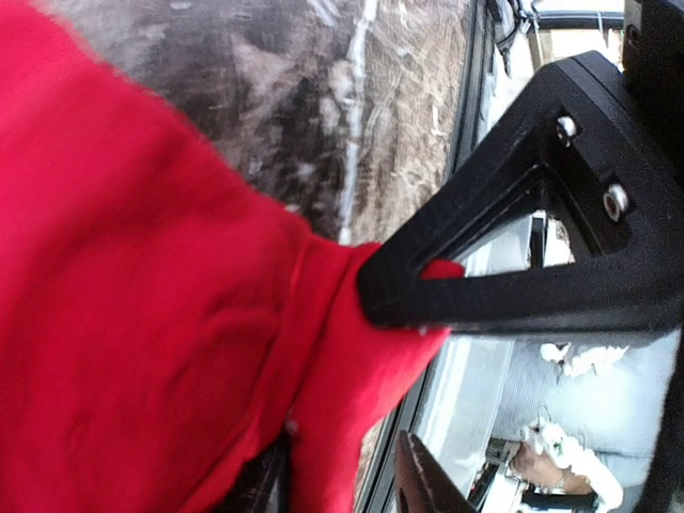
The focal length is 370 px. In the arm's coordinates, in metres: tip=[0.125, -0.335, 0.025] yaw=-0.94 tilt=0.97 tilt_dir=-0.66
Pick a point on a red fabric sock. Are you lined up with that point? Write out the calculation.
Red fabric sock: pixel (179, 315)
Where the gripper would land if lowered vertically: (341, 449)
Error right in the image: about -0.032 m
Error up in the image: about 0.046 m
Image right, in the arm's axes = (cos(yaw), sin(yaw)) = (cos(-0.94), sin(-0.94)) = (0.590, -0.808)
Image up, in the arm's axes = (-sin(yaw), cos(yaw)) = (0.808, 0.590)
Move = error right * image right + error up * image up = -0.032 * (0.590, -0.808) + 0.046 * (0.808, 0.590) = (0.018, 0.053) m
New position = tip + move = (0.125, -0.335) + (0.018, 0.053) = (0.143, -0.282) m
Length of the move = sqrt(0.018^2 + 0.053^2) = 0.056 m
Lined up (within 0.02 m)? 0.056 >= 0.02, so no
